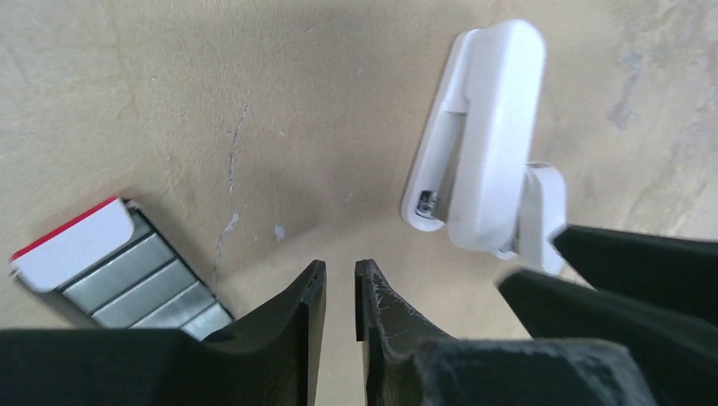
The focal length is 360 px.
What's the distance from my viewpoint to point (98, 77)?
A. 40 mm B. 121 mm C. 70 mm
B. 121 mm
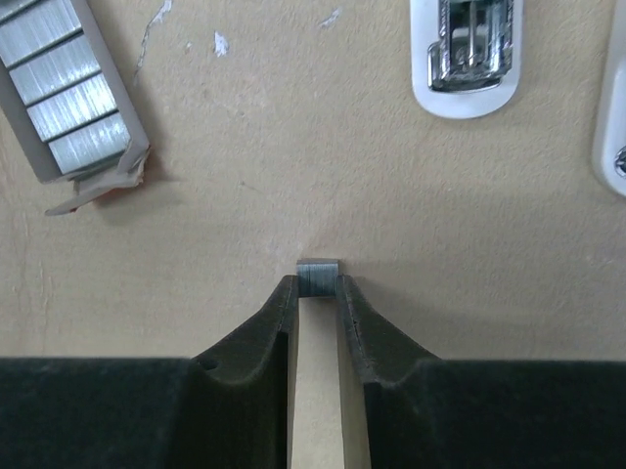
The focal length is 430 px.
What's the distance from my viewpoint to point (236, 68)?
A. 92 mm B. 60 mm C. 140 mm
C. 140 mm
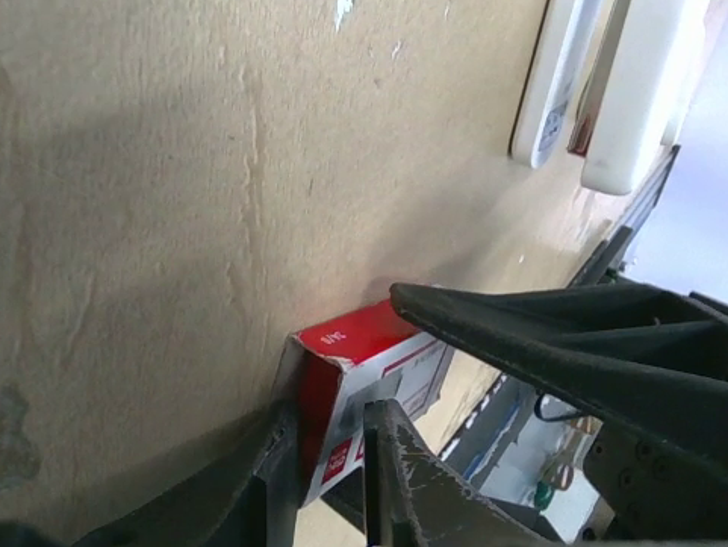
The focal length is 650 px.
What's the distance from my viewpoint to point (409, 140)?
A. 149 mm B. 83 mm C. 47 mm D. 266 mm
A. 149 mm
